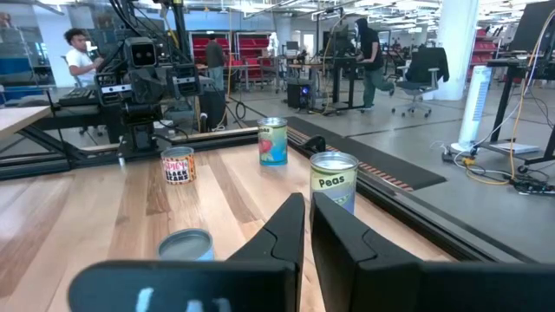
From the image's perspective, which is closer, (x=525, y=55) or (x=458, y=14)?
(x=525, y=55)

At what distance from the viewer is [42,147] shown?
654mm

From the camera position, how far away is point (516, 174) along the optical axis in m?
2.40

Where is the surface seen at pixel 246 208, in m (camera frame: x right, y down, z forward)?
(-0.061, 0.084, 0.476)

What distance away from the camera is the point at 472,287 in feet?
0.12

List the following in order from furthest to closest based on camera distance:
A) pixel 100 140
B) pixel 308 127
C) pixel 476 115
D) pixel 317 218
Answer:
1. pixel 308 127
2. pixel 476 115
3. pixel 100 140
4. pixel 317 218

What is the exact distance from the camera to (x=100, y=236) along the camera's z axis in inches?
16.00

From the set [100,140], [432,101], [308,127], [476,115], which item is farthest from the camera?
[432,101]

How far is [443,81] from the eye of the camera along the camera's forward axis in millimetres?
4399

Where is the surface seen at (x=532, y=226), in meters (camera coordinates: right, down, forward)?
(1.582, 0.431, 1.769)

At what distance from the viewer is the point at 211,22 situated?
15.121 ft

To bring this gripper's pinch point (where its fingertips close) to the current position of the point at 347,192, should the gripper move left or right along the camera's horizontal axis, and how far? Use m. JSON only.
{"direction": "right", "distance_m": 0.079}

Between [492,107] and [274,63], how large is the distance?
350.0cm

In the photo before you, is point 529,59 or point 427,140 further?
point 427,140

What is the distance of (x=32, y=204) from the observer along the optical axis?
498 mm

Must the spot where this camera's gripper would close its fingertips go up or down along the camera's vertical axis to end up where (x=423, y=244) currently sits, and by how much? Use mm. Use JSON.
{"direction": "down", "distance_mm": 98}

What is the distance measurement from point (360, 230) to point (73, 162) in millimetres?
756

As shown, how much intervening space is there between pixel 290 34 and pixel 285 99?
1.14 m

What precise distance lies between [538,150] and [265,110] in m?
3.58

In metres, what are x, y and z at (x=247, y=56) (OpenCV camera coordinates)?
(-0.617, -1.780, 4.884)

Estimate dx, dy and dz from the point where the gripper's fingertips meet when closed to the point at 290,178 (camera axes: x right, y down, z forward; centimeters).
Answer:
(0.4, 2.2, 47.7)

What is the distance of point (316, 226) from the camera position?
91mm

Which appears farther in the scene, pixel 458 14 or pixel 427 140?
pixel 458 14

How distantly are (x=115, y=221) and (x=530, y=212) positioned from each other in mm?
2472

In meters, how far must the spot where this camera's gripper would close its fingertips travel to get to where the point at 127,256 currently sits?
0.35

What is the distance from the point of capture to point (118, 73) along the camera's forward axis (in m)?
0.55

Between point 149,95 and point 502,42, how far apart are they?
556.7cm
